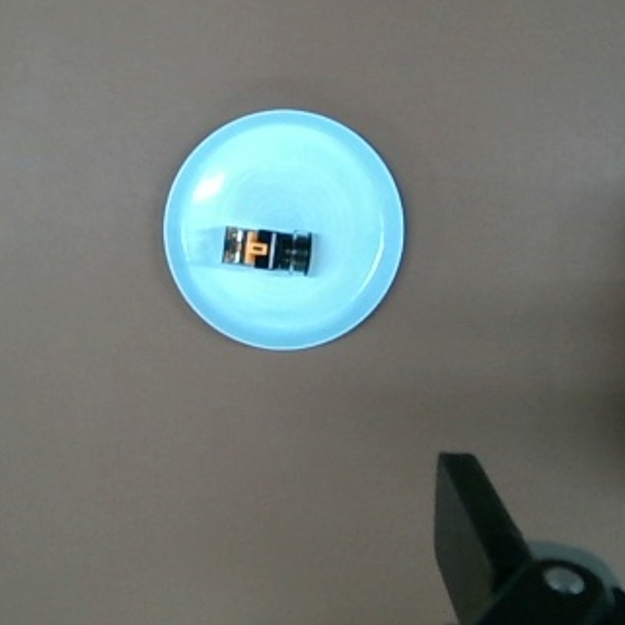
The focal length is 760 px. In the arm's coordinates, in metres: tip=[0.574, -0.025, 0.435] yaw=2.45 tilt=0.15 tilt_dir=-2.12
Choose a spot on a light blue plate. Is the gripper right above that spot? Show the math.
Light blue plate: pixel (279, 170)
Where the gripper would land: (262, 318)
Gap right in the image: about 0.015 m
Gap up in the image: about 0.118 m
Image right, in the arm's axes = (cos(yaw), sin(yaw)) = (cos(2.45), sin(2.45)) = (-0.770, 0.638)
Image up, in the arm's axes = (-sin(yaw), cos(yaw)) = (-0.638, -0.770)
Move = gap right * image right + gap up * image up = 0.015 * (-0.770, 0.638) + 0.118 * (-0.638, -0.770) = (-0.087, -0.081) m
New position = tip + move = (0.574, -0.025) + (-0.087, -0.081) = (0.487, -0.106) m
Distance to move = sqrt((-0.087)^2 + (-0.081)^2) = 0.119 m
Lined up (within 0.02 m)? 0.119 >= 0.02, so no
